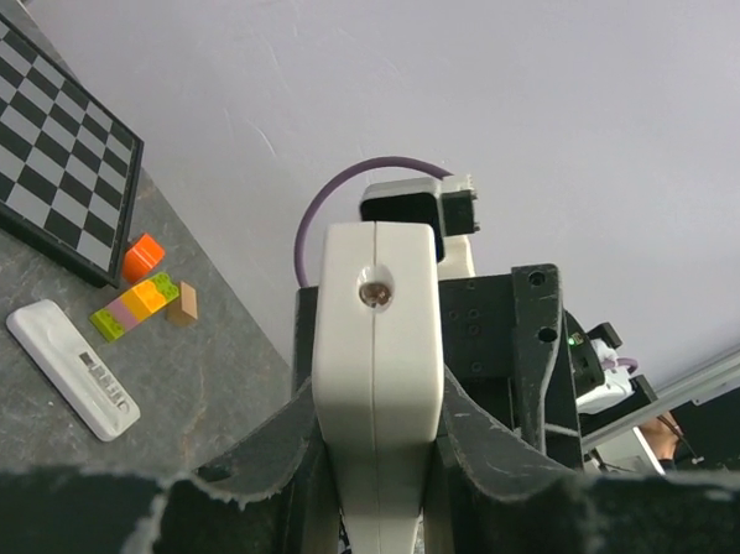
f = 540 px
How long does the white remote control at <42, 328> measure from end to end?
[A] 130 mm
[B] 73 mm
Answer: A
